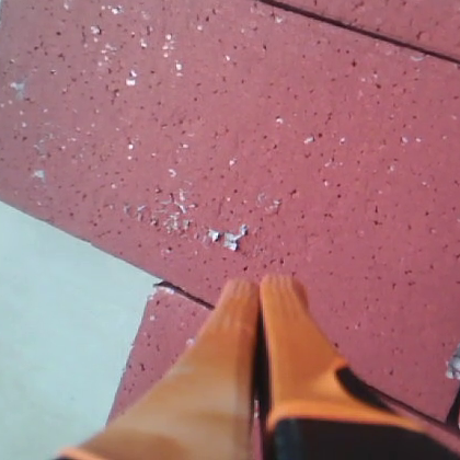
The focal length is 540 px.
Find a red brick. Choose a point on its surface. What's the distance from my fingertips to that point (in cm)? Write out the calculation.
Where the fingertips would meet: at (262, 317), depth ≈ 12.0 cm
Red brick: at (383, 170), depth ≈ 19.6 cm
Forward = object depth - fingertip depth = 19.6 - 12.0 = 7.6 cm
Right of the fingertips ≈ 4.4 cm
Down from the fingertips ≈ -3.3 cm
Straight-line distance = √(forward² + right² + down²) = √(7.6² + 4.4² + (-3.3)²) = 9.4 cm
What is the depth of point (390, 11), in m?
0.194
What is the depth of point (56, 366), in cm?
30.3
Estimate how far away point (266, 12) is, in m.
0.208
